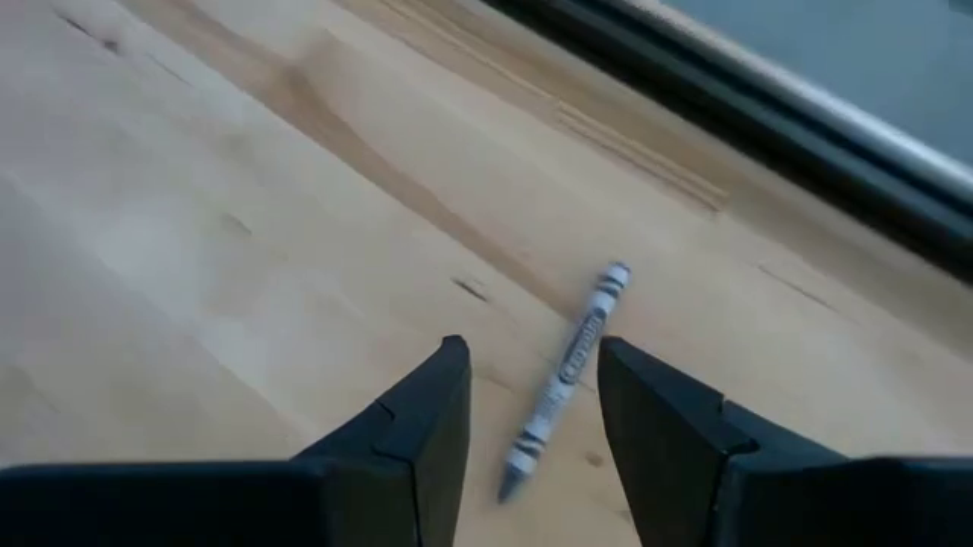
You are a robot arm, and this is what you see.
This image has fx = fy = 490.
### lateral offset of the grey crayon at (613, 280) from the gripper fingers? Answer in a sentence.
To line the gripper up with the grey crayon, it needs to move 1.3 in right.

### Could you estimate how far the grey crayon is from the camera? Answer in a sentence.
In camera coordinates, the grey crayon has a depth of 7.1 in.

